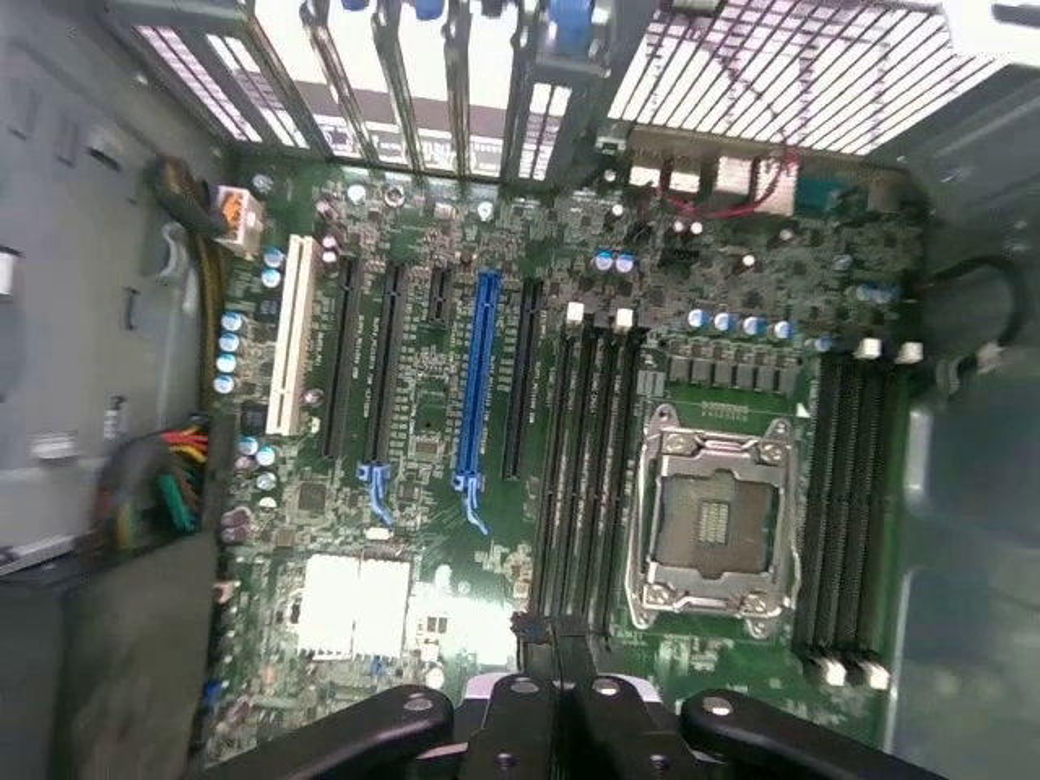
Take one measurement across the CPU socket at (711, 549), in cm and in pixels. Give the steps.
Real size: about 8.3 cm
Endpoints: (707, 614), (721, 432)
Apparent size = sqrt((721 - 707)^2 + (614 - 432)^2) = 183 px
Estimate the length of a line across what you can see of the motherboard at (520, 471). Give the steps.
Real size: about 30.2 cm
Endpoints: (236, 460), (895, 487)
Apparent size = sqrt((895 - 236)^2 + (487 - 460)^2) = 660 px
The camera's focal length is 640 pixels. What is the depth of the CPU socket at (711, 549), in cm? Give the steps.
Depth = focal length * real size / apparent size = 640 * 8.3 / 183 = 29.0 cm
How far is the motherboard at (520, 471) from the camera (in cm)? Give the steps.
Depth = focal length * real size / apparent size = 640 * 30.2 / 660 = 29.3 cm
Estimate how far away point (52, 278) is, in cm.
18.3
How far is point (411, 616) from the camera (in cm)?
28.6
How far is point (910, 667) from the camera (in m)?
0.288
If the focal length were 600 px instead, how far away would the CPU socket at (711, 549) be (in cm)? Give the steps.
Depth = focal length * real size / apparent size = 600 * 8.3 / 183 = 27.2 cm
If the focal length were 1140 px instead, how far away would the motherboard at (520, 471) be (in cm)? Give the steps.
Depth = focal length * real size / apparent size = 1140 * 30.2 / 660 = 52.2 cm
